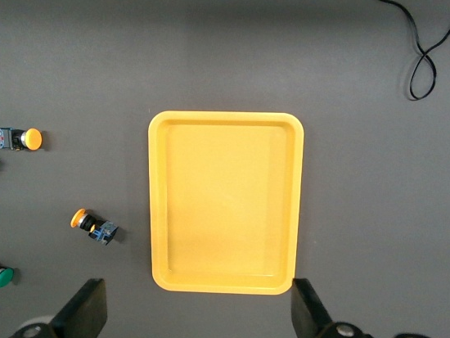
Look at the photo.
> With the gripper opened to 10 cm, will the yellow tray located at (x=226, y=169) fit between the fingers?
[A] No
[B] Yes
[A] No
